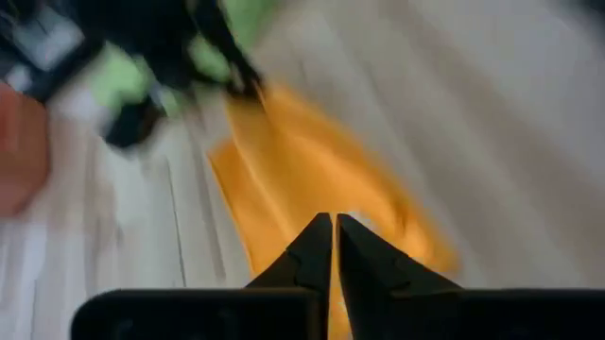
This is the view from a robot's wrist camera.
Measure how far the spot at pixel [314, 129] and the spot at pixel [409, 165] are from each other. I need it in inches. 3.3 inches
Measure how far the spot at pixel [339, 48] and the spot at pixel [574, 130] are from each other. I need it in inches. 7.5 inches
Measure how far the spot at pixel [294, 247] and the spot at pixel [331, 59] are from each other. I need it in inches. 9.7 inches
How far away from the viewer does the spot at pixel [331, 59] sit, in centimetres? 28.7 centimetres
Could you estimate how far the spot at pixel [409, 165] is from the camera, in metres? 0.221 metres
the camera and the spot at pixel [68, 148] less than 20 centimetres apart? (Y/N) N
